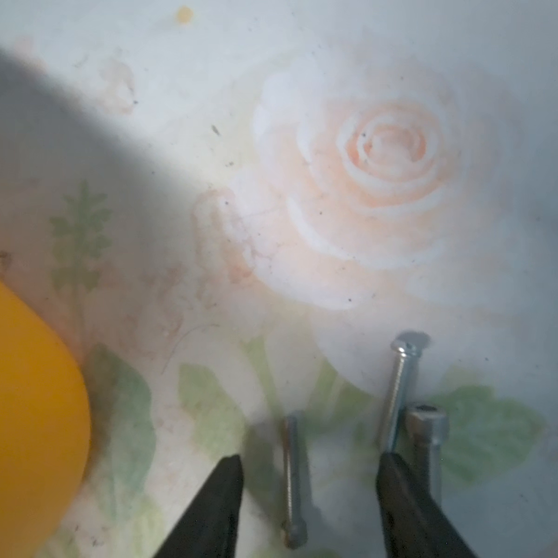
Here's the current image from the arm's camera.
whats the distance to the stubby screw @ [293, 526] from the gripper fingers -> The gap is 0.8 in.
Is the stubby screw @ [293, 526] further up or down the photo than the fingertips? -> In the photo, the stubby screw @ [293, 526] appears further down.
